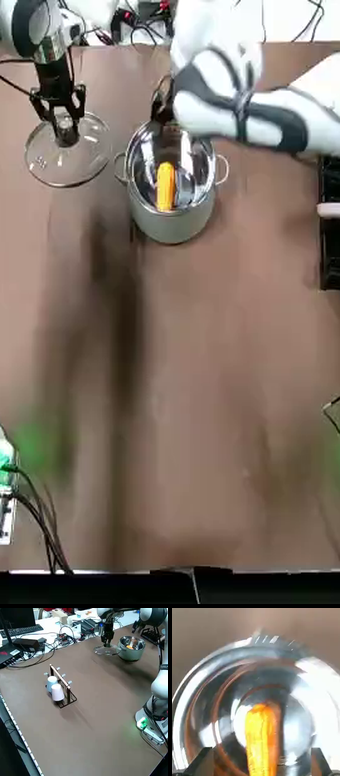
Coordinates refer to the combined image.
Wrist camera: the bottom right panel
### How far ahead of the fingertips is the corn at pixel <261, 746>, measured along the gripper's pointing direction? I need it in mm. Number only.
111

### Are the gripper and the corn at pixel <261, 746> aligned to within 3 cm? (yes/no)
no

